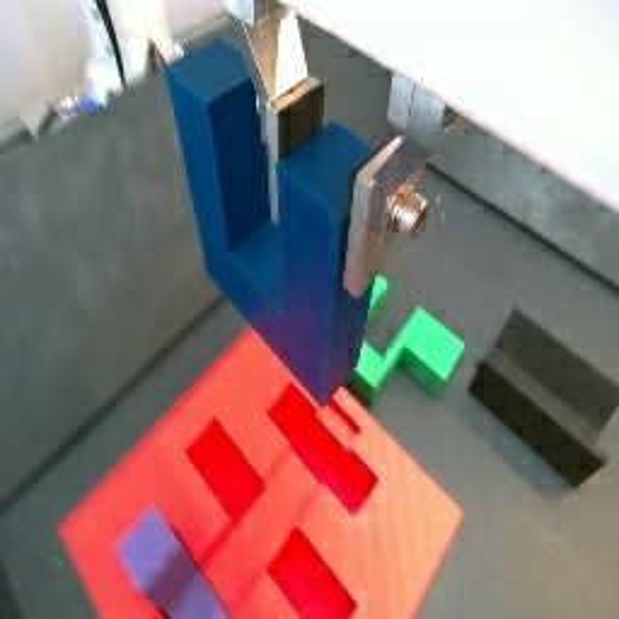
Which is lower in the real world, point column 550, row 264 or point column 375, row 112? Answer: point column 550, row 264
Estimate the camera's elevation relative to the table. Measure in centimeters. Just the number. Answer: 36.5
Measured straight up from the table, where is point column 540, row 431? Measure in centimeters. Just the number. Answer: 2.6
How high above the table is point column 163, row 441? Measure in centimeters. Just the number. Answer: 5.4
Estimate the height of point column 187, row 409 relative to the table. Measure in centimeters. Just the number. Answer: 5.4
